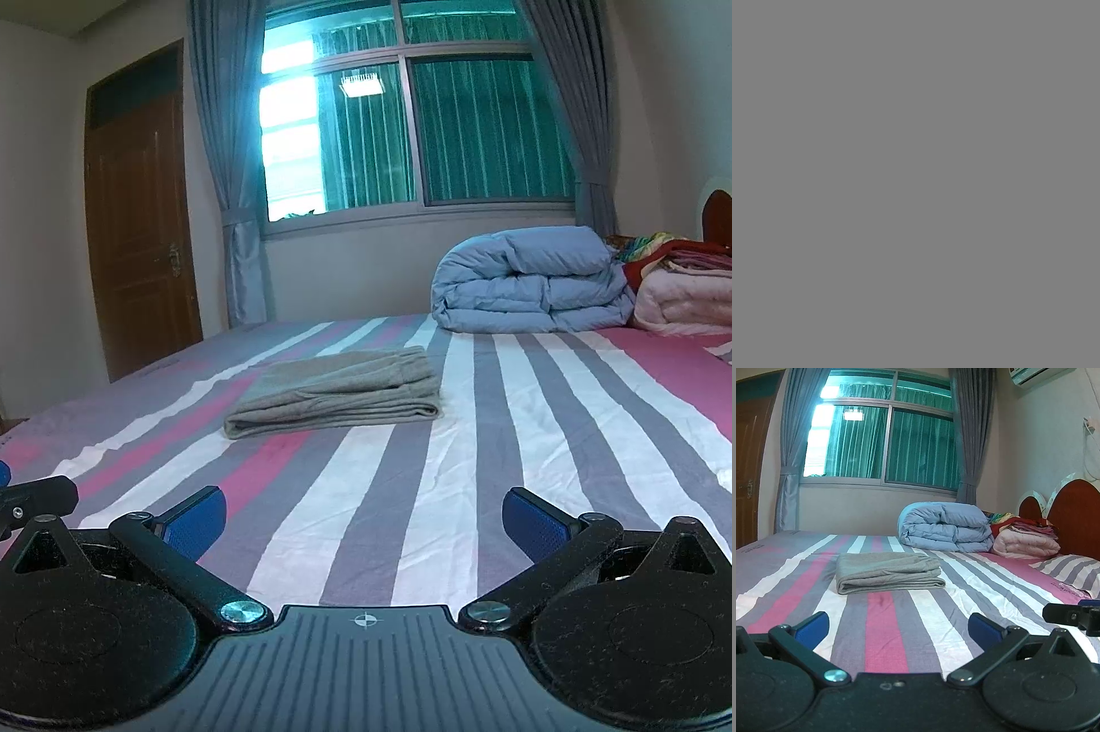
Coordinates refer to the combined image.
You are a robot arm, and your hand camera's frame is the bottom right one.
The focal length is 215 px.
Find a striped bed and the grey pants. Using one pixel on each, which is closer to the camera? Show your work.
Striped bed: at (761, 586), depth ≈ 45.8 cm
Grey pants: at (889, 572), depth ≈ 53.4 cm
Depths: 45.8 < 53.4
Closer to the camera: striped bed
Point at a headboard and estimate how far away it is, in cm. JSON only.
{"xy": [1083, 523], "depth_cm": 97.3}
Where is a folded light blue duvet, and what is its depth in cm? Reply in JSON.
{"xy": [945, 532], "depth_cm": 115.7}
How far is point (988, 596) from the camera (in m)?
0.541
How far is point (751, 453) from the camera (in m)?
1.520
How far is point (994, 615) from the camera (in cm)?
43.9
